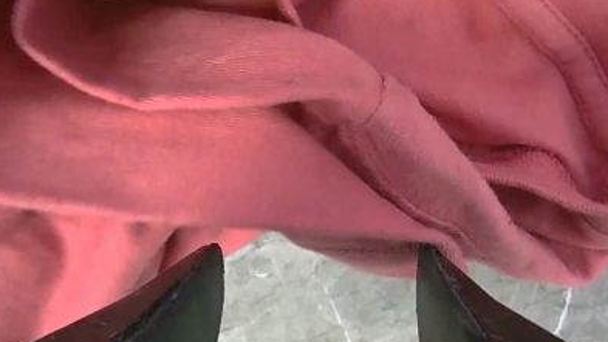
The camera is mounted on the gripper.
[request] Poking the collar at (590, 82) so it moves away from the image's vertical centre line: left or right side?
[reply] left
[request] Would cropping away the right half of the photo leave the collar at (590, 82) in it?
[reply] no
